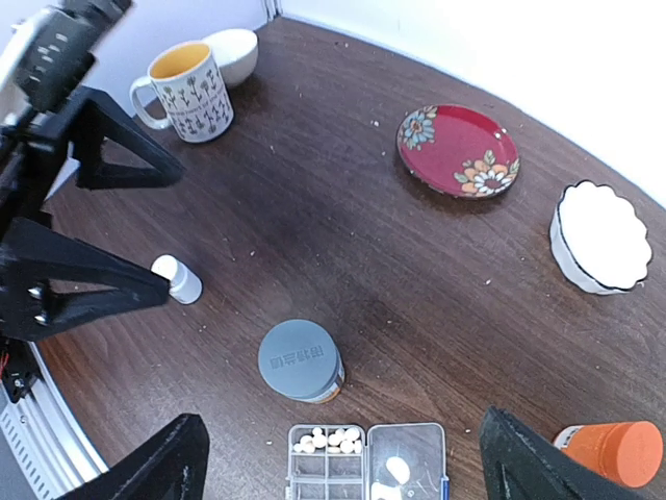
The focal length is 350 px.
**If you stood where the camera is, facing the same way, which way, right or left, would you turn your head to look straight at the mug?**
left

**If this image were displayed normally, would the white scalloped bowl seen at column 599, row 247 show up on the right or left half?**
right

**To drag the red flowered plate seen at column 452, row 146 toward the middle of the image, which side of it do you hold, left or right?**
left

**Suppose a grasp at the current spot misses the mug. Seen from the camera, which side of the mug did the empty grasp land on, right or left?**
right

